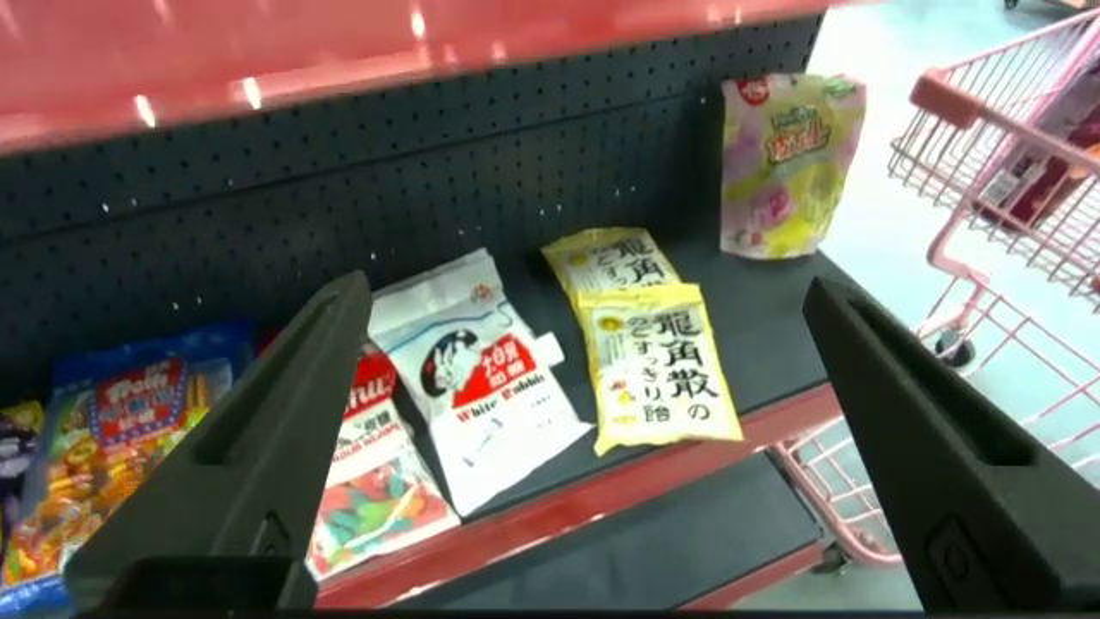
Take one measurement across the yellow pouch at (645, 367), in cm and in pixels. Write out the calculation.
Actual size ≈ 12.4 cm
Endpoints: (589, 374), (717, 359)
Size in pixels = sqrt((717 - 589)^2 + (374 - 359)^2) = 129 px
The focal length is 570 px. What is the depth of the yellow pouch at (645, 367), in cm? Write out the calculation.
Depth = focal length * actual size / size in pixels = 570 * 12.4 / 129 = 54.8 cm
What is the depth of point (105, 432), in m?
0.488
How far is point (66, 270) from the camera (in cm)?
48.6
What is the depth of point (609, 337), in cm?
55.8
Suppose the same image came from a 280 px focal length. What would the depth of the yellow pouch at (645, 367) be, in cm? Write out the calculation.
Depth = focal length * actual size / size in pixels = 280 * 12.4 / 129 = 26.9 cm
